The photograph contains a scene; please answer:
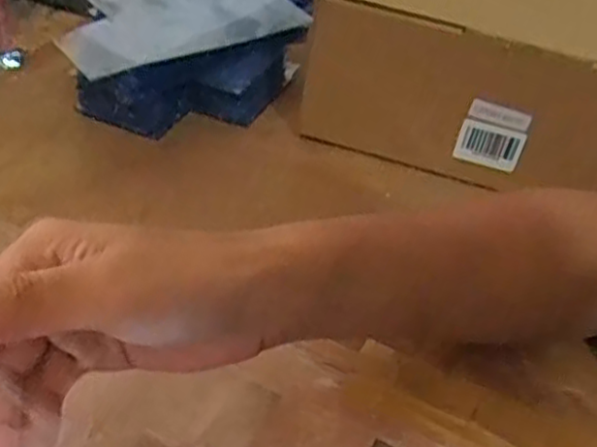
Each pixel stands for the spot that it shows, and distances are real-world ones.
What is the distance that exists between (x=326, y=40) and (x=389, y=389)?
0.238m

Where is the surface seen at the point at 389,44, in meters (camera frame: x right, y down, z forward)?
(0.057, -0.113, 0.462)

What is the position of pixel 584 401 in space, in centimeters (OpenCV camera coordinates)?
(14.8, 9.2, 37.3)

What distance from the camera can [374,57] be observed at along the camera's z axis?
1.551ft

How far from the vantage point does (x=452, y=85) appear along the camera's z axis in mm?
466

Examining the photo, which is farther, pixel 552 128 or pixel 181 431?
pixel 552 128

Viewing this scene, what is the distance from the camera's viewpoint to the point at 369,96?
49.0 cm

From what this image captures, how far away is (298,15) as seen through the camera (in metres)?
0.535

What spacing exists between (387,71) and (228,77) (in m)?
0.112

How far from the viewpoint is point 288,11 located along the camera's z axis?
0.536 m

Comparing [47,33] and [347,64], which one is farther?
[47,33]

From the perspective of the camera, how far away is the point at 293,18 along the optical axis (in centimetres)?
53.4

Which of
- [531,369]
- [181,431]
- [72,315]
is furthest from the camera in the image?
[531,369]

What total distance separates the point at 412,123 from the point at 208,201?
14.8 centimetres

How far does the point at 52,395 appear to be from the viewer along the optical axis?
26.7 centimetres

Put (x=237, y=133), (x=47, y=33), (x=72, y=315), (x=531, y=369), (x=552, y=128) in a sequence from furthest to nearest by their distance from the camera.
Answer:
(x=47, y=33) → (x=237, y=133) → (x=552, y=128) → (x=531, y=369) → (x=72, y=315)

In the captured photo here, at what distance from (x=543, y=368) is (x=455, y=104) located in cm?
18.2

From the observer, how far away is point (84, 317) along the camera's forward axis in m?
0.225

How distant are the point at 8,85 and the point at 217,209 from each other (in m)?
0.226

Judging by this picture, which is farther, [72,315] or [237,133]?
[237,133]

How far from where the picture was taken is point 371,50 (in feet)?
1.541

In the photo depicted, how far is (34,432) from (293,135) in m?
0.315

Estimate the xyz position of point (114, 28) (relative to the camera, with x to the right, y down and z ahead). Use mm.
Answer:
(-128, -136, 502)
